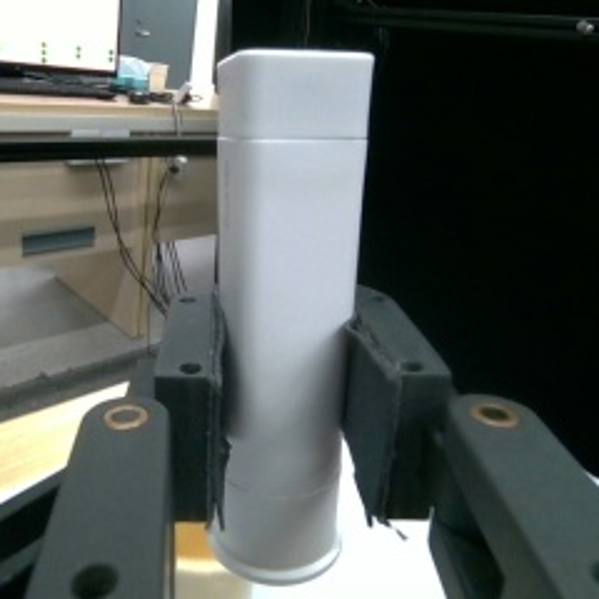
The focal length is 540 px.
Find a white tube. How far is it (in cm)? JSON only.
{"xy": [293, 93], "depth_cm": 7.9}
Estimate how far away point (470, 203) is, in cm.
105.2
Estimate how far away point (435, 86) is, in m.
1.061
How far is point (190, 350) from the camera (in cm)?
8.4
